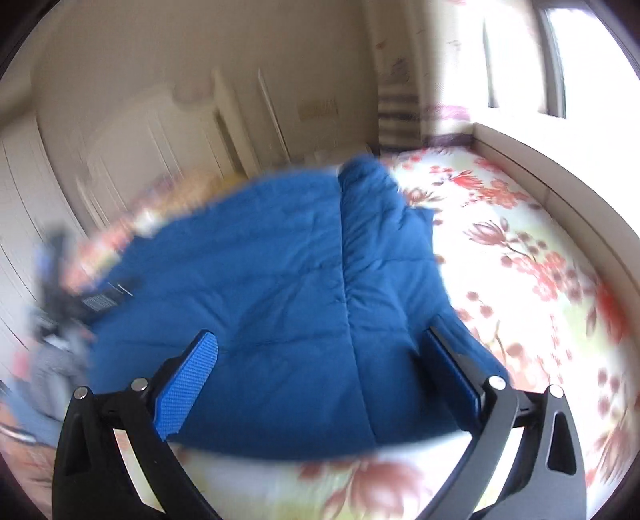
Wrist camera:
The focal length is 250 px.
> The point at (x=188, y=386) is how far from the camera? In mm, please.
about 77 mm
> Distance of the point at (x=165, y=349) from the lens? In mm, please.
about 148 mm
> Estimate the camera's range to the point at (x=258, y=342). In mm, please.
about 138 mm
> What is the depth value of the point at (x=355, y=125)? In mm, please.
about 1008 mm
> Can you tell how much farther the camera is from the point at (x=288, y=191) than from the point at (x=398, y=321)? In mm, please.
about 151 mm
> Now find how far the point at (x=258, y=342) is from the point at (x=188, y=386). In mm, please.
about 62 mm
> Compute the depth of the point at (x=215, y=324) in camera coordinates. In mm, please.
about 159 mm
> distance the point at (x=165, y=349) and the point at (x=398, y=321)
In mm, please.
about 160 mm
